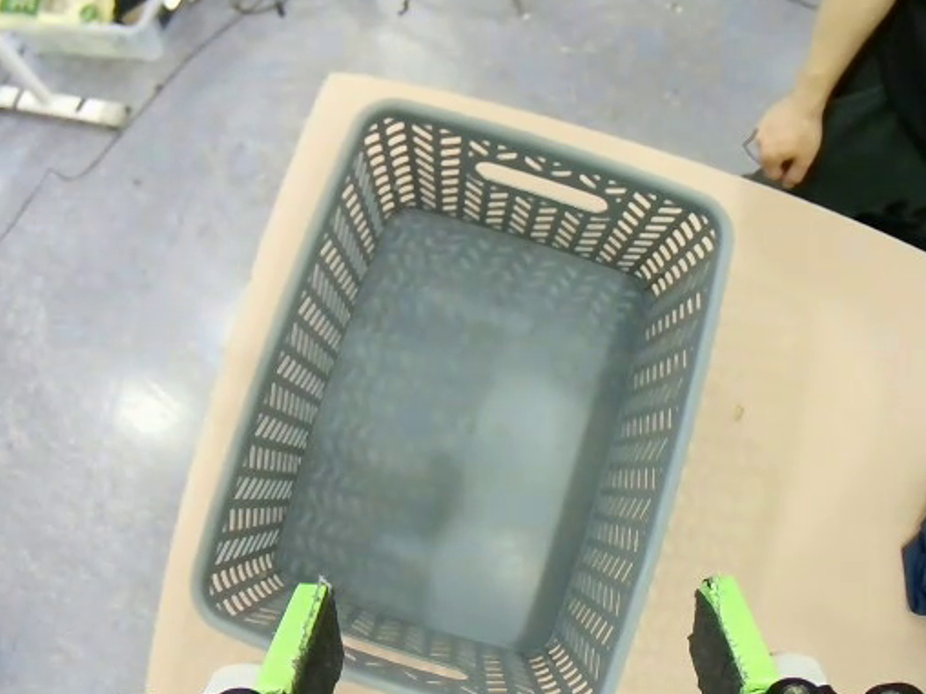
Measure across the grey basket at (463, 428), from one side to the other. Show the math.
Physical size ≈ 22.6 cm
Edge pixels: (272, 353), (676, 482)
Size in the image = √((676 − 272)² + (482 − 353)²) = 424 px
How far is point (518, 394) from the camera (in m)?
0.46
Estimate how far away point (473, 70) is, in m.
1.44
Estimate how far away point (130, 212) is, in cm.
134.1
